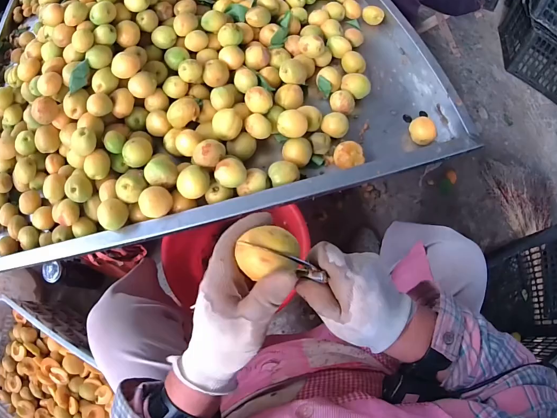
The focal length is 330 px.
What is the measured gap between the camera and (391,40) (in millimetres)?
624

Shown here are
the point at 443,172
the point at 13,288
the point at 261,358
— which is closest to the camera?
the point at 261,358

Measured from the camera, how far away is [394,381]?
0.292 m

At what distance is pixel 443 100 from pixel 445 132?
0.061 meters

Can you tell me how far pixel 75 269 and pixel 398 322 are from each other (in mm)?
736

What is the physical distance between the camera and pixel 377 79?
588 mm

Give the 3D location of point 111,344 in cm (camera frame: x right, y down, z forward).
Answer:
(-21.9, 19.1, 37.8)

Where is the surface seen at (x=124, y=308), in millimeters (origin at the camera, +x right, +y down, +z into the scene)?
(-210, 143, 407)

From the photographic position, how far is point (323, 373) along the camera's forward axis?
367 millimetres

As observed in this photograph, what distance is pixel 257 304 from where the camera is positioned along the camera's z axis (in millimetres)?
242

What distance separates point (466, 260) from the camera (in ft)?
1.388

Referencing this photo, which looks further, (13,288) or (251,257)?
(13,288)

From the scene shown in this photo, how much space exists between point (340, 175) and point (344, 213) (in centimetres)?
45.7

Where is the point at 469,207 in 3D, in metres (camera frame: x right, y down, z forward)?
(0.643, 0.004, 0.958)

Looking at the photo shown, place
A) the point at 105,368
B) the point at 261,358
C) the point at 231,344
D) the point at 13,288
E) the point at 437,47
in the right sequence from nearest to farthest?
the point at 231,344
the point at 105,368
the point at 261,358
the point at 13,288
the point at 437,47

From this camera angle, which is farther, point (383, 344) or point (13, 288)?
point (13, 288)

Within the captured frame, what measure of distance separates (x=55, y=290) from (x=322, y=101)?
3.042 ft

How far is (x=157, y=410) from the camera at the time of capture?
0.240m

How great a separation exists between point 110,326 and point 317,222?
2.132 ft

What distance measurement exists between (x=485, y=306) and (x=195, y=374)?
3.175 feet

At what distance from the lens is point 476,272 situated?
1.378 feet

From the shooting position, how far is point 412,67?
60.6 cm
